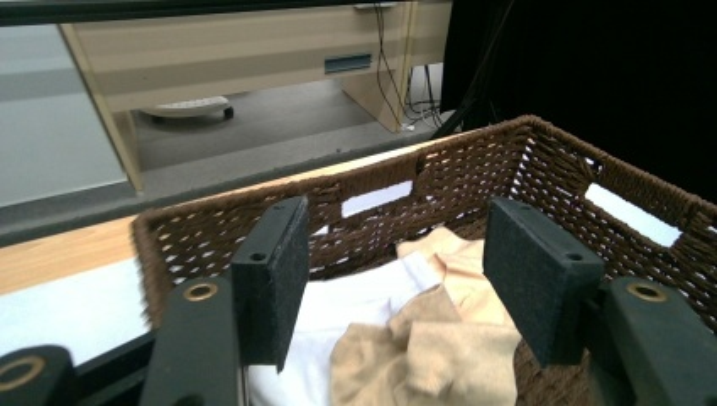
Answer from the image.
Of the surface at 235,205 and the surface at 670,305, nearest the camera position is the surface at 670,305.
Of the surface at 547,78 and the surface at 252,352, nearest the camera position is the surface at 252,352.
Of the surface at 330,85 and the surface at 82,283, nearest the camera position is the surface at 82,283.
